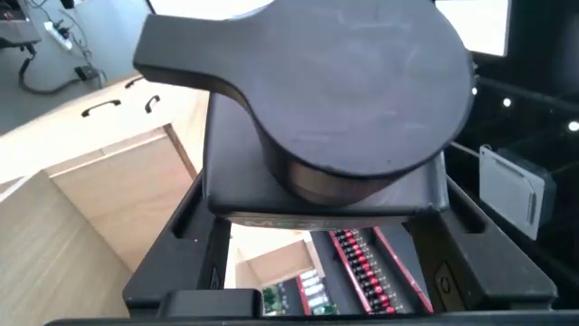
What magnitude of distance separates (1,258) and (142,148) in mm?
267

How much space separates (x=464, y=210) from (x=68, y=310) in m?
0.654

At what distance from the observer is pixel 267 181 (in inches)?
2.88

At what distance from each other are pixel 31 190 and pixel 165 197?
228mm

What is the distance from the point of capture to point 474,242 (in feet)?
0.251

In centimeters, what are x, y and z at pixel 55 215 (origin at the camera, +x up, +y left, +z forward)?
(-10.8, 44.7, 55.7)

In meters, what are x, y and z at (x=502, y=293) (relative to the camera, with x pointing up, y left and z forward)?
(-0.030, -0.047, 0.064)

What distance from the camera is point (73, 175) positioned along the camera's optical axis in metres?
0.590

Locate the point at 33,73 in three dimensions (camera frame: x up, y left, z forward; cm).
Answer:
(48.9, 146.4, 167.5)

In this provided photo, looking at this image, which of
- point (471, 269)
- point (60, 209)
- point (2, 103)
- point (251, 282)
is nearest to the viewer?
point (471, 269)

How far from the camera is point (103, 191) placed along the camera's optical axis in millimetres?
612

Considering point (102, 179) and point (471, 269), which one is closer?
point (471, 269)

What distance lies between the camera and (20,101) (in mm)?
1523

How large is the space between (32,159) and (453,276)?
88.3 cm

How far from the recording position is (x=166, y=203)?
25.38 inches

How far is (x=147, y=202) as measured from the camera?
2.092ft

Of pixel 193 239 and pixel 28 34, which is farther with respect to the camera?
pixel 28 34

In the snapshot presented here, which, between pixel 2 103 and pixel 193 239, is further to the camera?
pixel 2 103

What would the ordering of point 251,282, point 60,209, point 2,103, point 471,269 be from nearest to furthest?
point 471,269, point 60,209, point 251,282, point 2,103

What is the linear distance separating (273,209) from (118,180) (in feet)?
2.108

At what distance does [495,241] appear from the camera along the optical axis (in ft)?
0.250

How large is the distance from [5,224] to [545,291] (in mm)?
644

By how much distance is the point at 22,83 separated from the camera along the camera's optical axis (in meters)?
1.581
